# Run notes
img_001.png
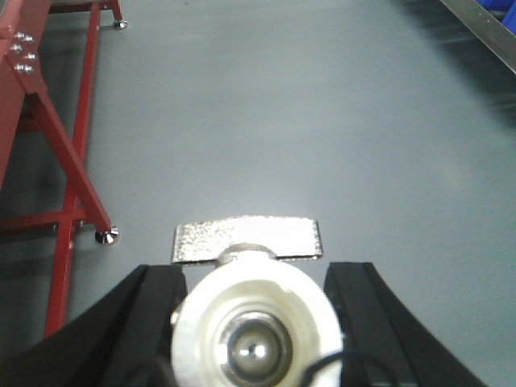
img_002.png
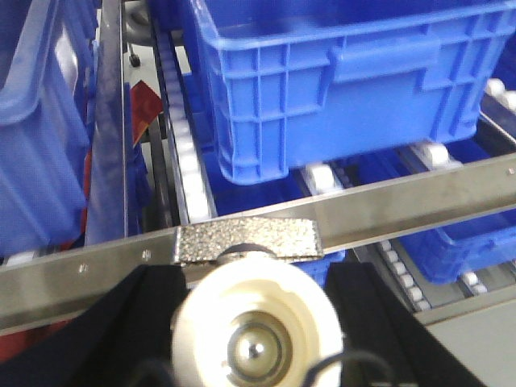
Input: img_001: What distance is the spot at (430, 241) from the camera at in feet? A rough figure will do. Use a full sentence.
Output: Along the camera's viewing axis, the spot at (430, 241) is 4 feet out.
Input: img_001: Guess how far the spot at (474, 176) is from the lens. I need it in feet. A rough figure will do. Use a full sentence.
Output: As far as I can tell, the spot at (474, 176) is 5 feet from the camera.
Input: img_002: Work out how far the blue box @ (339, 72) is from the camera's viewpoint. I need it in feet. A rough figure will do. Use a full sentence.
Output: In camera coordinates, the blue box @ (339, 72) has a depth of 1 foot.
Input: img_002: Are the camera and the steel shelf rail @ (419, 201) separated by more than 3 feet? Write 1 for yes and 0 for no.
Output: 0
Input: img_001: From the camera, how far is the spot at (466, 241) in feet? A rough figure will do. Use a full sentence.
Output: As far as I can tell, the spot at (466, 241) is 4 feet from the camera.
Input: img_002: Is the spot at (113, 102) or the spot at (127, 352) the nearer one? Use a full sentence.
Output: Checking the spot at (113, 102) against the spot at (127, 352), the one with less depth is the spot at (127, 352).
